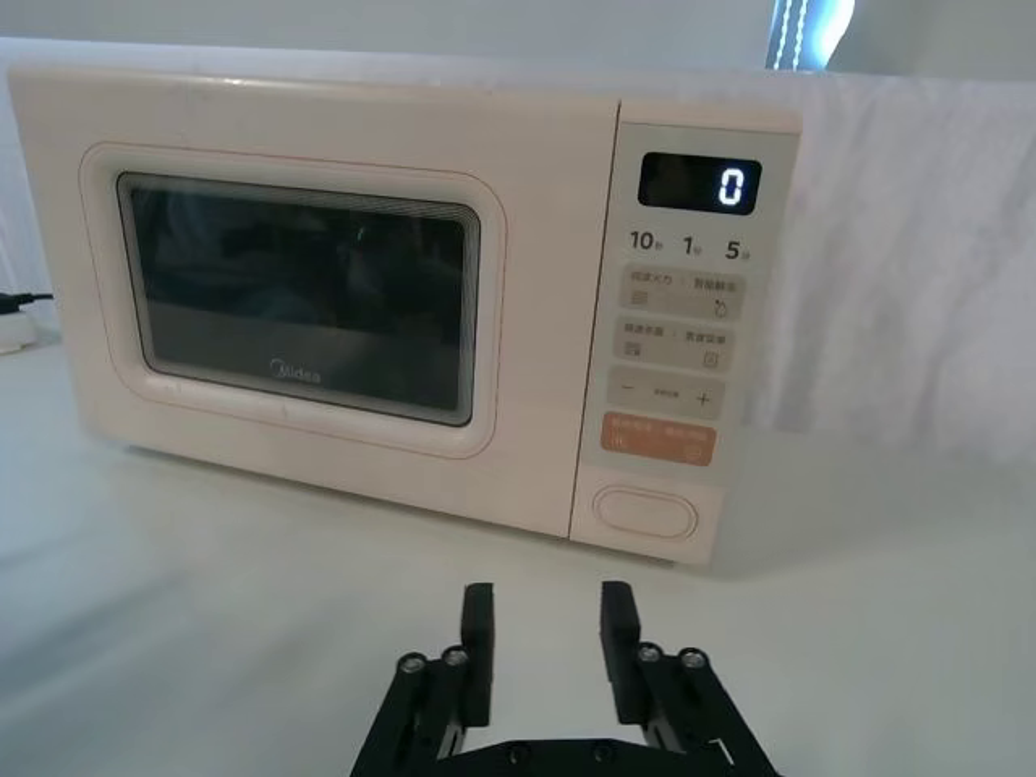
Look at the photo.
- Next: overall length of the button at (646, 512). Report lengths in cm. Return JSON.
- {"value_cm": 5.8}
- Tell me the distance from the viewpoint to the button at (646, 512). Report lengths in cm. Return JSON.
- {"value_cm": 35.6}
